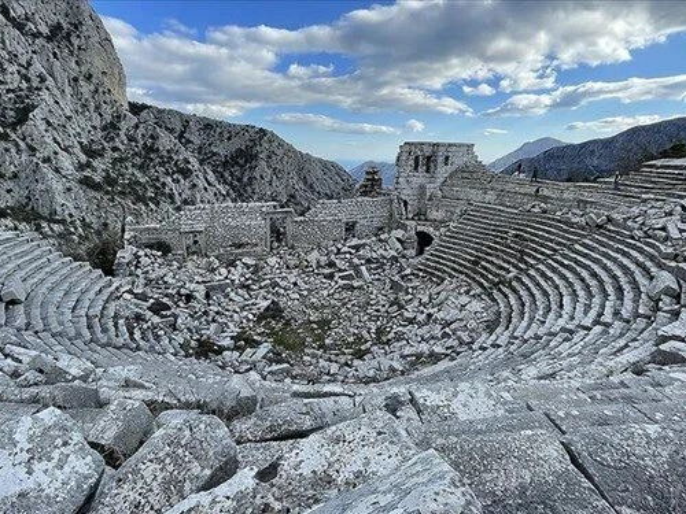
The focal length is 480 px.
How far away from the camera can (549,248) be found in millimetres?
14900

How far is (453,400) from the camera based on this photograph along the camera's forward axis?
3430 mm

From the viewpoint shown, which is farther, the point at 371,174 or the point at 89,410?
the point at 371,174

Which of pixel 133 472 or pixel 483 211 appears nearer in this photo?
pixel 133 472

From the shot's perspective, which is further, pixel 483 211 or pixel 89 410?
pixel 483 211

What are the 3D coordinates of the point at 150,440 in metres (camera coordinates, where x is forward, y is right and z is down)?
(2.31, -0.93, 0.89)

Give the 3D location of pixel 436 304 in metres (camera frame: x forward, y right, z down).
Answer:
(14.79, 2.90, 1.48)

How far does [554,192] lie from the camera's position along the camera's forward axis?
62.0ft

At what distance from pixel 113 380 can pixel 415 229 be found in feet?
58.2

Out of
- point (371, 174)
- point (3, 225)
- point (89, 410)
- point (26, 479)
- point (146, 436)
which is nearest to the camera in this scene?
point (26, 479)

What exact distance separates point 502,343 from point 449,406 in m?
7.35

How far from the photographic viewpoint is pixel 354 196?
966 inches

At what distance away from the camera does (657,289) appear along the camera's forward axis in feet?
29.9

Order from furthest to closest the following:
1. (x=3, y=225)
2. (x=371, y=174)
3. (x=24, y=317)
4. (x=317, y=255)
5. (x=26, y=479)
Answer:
(x=3, y=225)
(x=371, y=174)
(x=317, y=255)
(x=24, y=317)
(x=26, y=479)

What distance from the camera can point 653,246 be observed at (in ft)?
38.4

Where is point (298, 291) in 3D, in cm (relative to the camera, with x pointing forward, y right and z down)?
(1669, -155, 119)

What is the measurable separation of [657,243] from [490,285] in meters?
4.60

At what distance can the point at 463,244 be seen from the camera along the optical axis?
60.7 feet

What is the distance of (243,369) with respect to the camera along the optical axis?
10390 millimetres

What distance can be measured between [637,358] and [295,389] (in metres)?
4.52

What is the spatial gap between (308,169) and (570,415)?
73.6 m

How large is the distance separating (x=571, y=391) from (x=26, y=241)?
14.1 m

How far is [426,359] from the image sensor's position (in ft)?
36.1
